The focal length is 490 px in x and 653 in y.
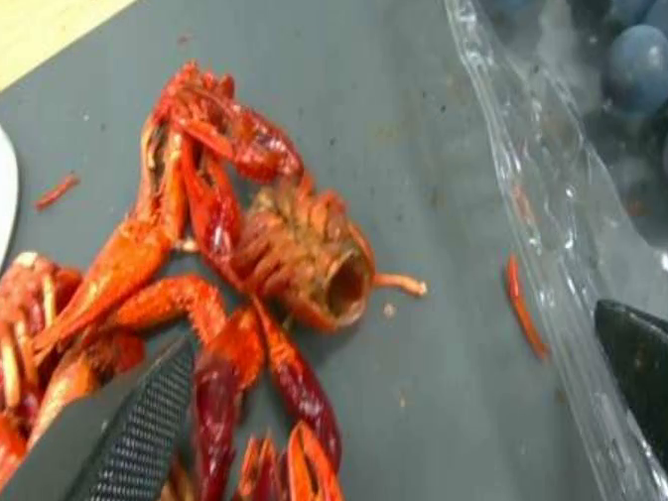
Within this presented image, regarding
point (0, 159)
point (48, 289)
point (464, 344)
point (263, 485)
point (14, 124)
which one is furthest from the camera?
point (14, 124)

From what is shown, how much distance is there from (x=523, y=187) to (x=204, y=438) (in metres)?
0.113

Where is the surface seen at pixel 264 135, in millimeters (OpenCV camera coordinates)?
(-25, -31, 181)

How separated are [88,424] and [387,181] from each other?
4.70 inches

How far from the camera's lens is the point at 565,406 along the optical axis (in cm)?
12.3

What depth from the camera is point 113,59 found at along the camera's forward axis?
11.49 inches

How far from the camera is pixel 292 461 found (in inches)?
4.40

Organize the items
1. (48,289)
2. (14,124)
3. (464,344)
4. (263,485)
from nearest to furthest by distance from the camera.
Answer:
(263,485) → (464,344) → (48,289) → (14,124)

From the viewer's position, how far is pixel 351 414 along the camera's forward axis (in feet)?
0.465

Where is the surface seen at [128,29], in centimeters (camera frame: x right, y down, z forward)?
(-12.4, -10.0, 30.2)

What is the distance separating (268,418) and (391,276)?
0.051 meters

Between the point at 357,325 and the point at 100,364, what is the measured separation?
8.5 centimetres

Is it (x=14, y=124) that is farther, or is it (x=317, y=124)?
(x=14, y=124)

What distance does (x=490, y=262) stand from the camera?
149mm

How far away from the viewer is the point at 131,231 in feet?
0.649

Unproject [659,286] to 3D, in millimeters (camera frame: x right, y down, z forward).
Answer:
(89, 7, 129)

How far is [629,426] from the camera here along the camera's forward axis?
116 millimetres

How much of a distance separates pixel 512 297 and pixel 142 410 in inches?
4.03

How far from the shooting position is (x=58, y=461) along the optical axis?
7.9 cm

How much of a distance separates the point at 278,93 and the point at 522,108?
0.348 ft

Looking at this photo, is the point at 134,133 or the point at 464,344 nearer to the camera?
the point at 464,344

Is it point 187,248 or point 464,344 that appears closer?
point 464,344

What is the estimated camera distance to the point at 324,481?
0.365 ft
